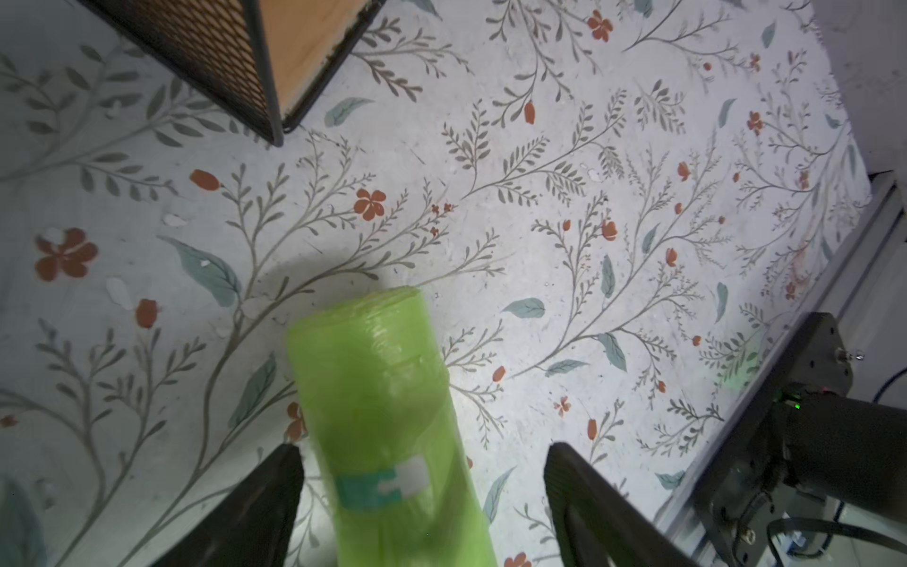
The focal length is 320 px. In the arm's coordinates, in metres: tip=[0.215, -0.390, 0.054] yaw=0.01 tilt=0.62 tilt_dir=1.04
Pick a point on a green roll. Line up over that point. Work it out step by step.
Green roll: at (373, 392)
Where the gripper would land: (429, 457)
Error right in the picture ≈ -0.018 m
Error up in the picture ≈ 0.020 m
Picture right, in the arm's axes = (cos(yaw), sin(yaw)) = (cos(0.01), sin(0.01)) = (1.000, 0.010)
Picture up, in the arm's axes = (-sin(yaw), cos(yaw)) = (-0.010, 1.000)
Move = error right · picture right + error up · picture up = -0.018 · (1.000, 0.010) + 0.020 · (-0.010, 1.000) = (-0.018, 0.020) m
Goal = tip + move = (0.215, -0.390) + (-0.018, 0.020) = (0.197, -0.370) m
Length of the move = √((-0.018)² + 0.020²) = 0.027 m
Lined up already (within 0.02 m)? 0.027 ≥ 0.02, so no
